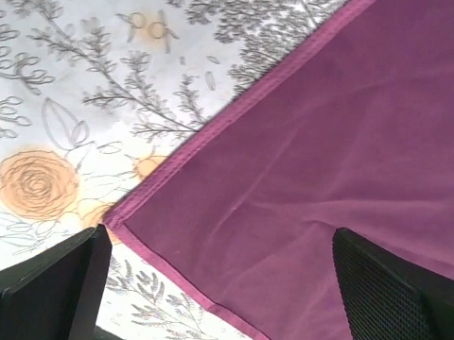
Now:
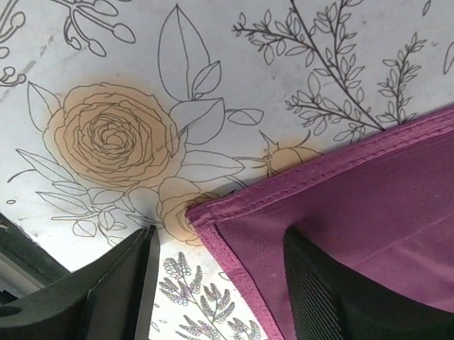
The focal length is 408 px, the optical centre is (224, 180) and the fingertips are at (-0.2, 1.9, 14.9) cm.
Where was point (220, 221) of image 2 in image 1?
[126, 219]
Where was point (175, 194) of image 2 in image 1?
[89, 210]
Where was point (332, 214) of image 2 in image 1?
[194, 193]
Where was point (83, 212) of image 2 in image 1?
[33, 242]
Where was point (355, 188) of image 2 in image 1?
[199, 171]
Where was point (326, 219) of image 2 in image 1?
[192, 197]
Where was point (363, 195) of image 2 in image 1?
[206, 174]
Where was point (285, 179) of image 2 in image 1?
[153, 178]
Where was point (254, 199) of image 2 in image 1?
[141, 196]
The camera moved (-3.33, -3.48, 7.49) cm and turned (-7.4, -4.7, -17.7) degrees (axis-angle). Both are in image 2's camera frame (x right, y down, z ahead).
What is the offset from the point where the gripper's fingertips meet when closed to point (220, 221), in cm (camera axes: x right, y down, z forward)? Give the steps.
Match in image 1: (126, 219)
Lens distortion: small
With the camera's turn undone = (126, 219) rotated by (7.4, 4.7, 17.7) degrees = (161, 141)
Parallax in y = 141 - 221 = -80 px
Pixels from centre = 141 - 180 = -39 px
Depth = (focal length × move down - pixels from centre × move ahead) / parallax = (408 × (-3.48) - (-39) × 7.49) / (-80) = (-1419.84 - (-292.11)) / (-80) = -1127.73 / (-80) = 14.1 cm
Right of the camera = (x - centre x) × depth / focal length = (220 - 224) × 14.1 / 408 = -0.1 cm
Down from the camera = (y - centre y) × depth / focal length = (221 - 180) × 14.1 / 408 = 1.4 cm
From the fingertips = (right, down, depth) - fingertips = (-0.1, 1.4, 14.1) - (-0.2, 1.9, 14.9) = (0.1, -0.5, -0.8) cm
If I closed now, would that point be between the fingertips? yes
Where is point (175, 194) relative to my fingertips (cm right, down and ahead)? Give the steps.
Match in image 1: (89, 210)
Lens distortion: small
With the camera's turn undone = (89, 210) rotated by (7.4, 4.7, 17.7) degrees = (130, 121)
Parallax in y = 121 - 194 = -73 px
Pixels from centre = 121 - 180 = -59 px
Depth = (focal length × move down - pixels from centre × move ahead) / parallax = (408 × (-3.48) - (-59) × 7.49) / (-73) = (-1419.84 - (-441.91)) / (-73) = -977.93 / (-73) = 13.4 cm
Right of the camera = (x - centre x) × depth / focal length = (175 - 224) × 13.4 / 408 = -1.6 cm
Down from the camera = (y - centre y) × depth / focal length = (194 - 180) × 13.4 / 408 = 0.5 cm
From the fingertips = (right, down, depth) - fingertips = (-1.6, 0.5, 13.4) - (-0.2, 1.9, 14.9) = (-1.4, -1.4, -1.5) cm
If I closed now, would that point be between the fingertips? no
